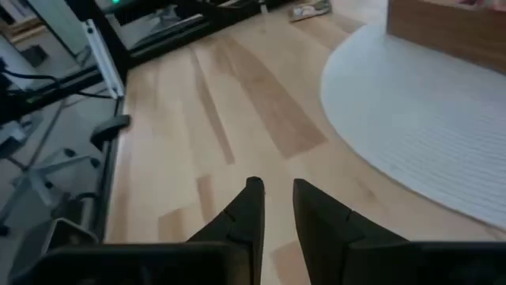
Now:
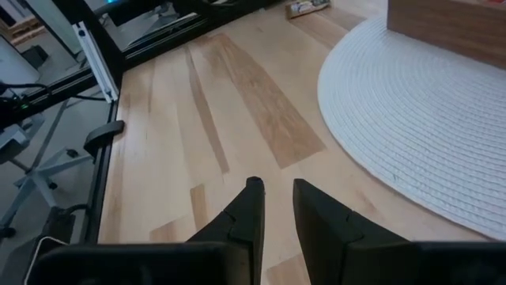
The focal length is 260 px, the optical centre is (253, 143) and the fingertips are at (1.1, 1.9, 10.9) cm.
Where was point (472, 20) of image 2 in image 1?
[469, 26]
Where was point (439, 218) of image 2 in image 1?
[436, 204]
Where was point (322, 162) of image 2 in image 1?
[324, 153]
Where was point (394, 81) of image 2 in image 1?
[394, 81]
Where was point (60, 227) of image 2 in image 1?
[70, 212]
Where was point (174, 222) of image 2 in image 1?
[181, 209]
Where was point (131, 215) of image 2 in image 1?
[139, 203]
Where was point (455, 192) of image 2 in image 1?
[452, 182]
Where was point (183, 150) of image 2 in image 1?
[189, 142]
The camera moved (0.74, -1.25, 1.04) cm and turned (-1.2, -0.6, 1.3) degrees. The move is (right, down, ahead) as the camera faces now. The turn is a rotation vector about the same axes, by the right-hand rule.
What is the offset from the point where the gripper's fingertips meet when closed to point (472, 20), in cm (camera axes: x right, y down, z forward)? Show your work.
Match in image 1: (469, 26)
Lens distortion: small
Without the rotation = (469, 26) rotated by (1.2, 0.6, -1.3) degrees = (473, 13)
Shift in y = 13 − 20 = -7 px, too small to triangulate
Estimated depth ≈ 23.6 cm
Right of the camera ≈ 20.1 cm
Down from the camera ≈ -11.3 cm
Offset = (right, down, depth) − fingertips = (20.1, -11.3, 23.6) − (1.1, 1.9, 10.9) = (19.0, -13.2, 12.7) cm
Is that point where the fingertips would close? no
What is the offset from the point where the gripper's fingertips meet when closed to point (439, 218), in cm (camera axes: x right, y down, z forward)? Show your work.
Match in image 1: (436, 204)
Lens distortion: small
Without the rotation = (436, 204) rotated by (1.2, 0.6, -1.3) degrees = (441, 195)
Shift in y = 195 − 218 = -23 px
Pixels from centre = 195 − 143 = 52 px
Depth = (focal length × move down − pixels from centre × move ahead) / shift = (260 × (-1.25) − 52 × 1.04) / (-23) = (-325 − 54.08) / (-23) = -379.08 / (-23) = 16.5 cm
Right of the camera ≈ 12.0 cm
Down from the camera ≈ 4.8 cm
Offset = (right, down, depth) − fingertips = (12.0, 4.8, 16.5) − (1.1, 1.9, 10.9) = (10.9, 2.9, 5.6) cm
Is that point where the fingertips would close? no
